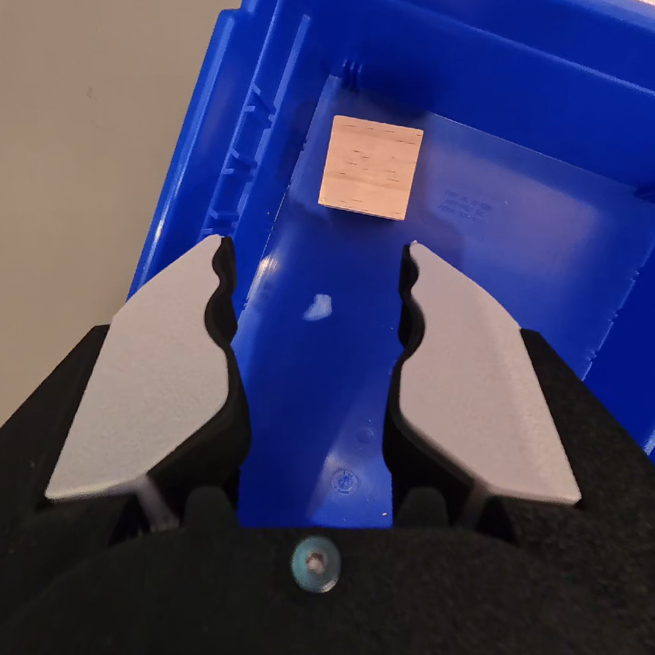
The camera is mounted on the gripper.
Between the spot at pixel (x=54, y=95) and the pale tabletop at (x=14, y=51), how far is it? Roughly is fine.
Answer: About 0.03 meters apart.
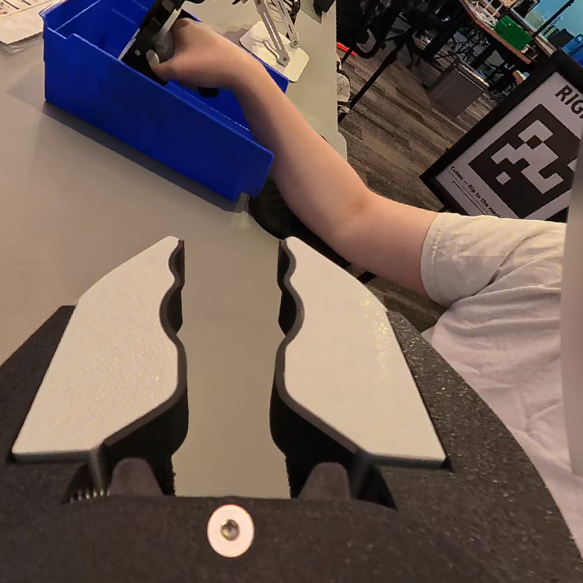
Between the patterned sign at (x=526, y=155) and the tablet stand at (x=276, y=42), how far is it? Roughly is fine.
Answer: About 0.58 meters apart.
